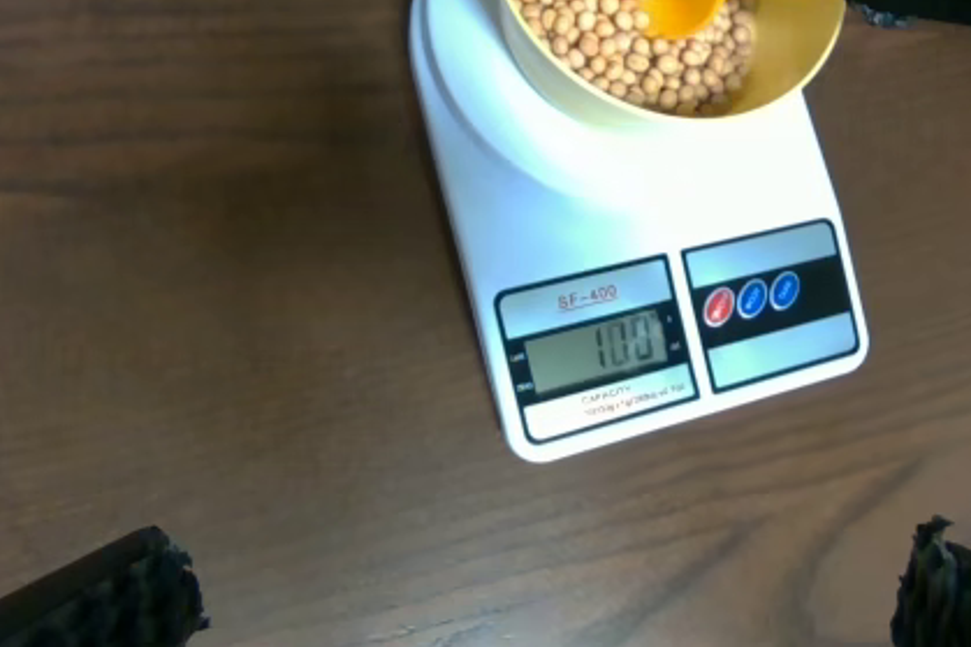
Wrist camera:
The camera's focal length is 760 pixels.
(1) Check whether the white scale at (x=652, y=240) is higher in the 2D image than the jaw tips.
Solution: Yes.
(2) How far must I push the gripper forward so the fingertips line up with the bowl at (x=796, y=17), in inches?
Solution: 8.2
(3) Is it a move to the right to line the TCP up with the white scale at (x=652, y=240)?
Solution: Yes.
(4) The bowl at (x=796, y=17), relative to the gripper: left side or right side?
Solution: right
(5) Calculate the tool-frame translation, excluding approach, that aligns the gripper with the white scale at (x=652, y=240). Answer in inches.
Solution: 1.4 to the right, 0.9 down
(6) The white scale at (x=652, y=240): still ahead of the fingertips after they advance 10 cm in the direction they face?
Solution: Yes.
